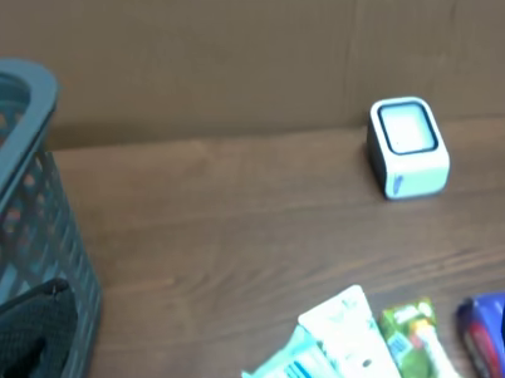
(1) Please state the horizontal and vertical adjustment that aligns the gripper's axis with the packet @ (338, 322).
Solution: It's 5.9 cm to the right and 27.0 cm down in the gripper's frame.
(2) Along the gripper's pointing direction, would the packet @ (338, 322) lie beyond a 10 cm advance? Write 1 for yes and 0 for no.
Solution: 1
